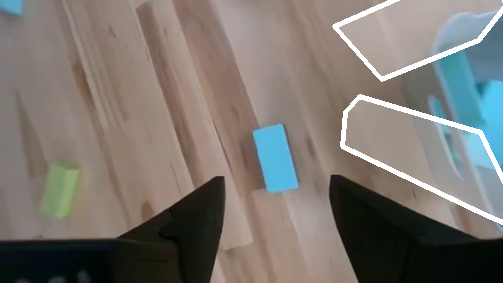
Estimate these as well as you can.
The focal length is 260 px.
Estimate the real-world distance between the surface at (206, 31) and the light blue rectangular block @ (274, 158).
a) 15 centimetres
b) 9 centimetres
a
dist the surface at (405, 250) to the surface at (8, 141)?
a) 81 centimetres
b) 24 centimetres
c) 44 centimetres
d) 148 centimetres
c
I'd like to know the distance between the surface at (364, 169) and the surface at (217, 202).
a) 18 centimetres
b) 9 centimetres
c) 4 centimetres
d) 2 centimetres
a
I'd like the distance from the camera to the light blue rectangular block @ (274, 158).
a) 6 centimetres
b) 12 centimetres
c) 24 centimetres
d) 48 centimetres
c
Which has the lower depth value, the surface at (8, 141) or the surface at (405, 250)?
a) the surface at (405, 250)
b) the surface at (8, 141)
a
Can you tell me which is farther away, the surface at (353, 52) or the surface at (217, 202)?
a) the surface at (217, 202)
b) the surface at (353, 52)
b
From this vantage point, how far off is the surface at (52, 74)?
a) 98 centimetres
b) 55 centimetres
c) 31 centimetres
c
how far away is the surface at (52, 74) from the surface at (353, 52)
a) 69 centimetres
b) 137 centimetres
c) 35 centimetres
c
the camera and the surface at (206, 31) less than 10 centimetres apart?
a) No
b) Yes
a
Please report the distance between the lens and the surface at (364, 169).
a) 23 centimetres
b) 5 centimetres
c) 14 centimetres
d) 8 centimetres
a
